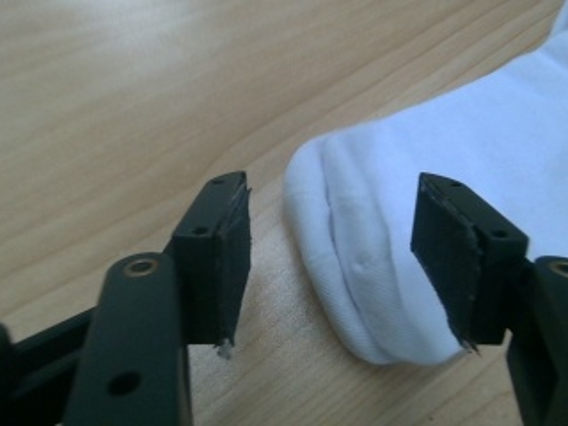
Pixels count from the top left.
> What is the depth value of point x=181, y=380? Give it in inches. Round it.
Point x=181, y=380 sits about 2 inches away.
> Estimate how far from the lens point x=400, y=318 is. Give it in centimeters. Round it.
Depth: 11 centimeters.
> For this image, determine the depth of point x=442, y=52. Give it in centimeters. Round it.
Looks like 18 centimeters.
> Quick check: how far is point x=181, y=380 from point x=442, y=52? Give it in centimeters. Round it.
Roughly 18 centimeters.
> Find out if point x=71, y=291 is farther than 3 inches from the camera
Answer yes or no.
yes
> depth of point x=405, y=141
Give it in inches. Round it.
The camera is 5 inches from point x=405, y=141.
